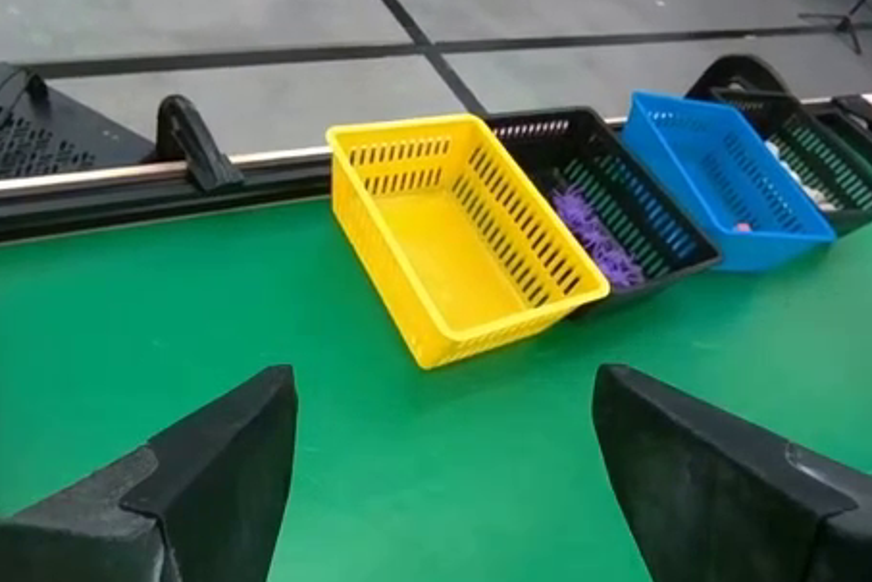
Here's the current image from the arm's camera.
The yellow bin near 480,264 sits twenty-nine centimetres from the gripper's fingertips.
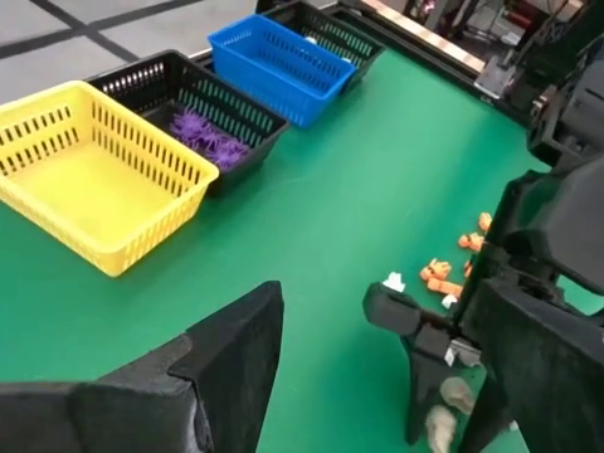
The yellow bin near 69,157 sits thirty-four centimetres from the gripper's fingertips.
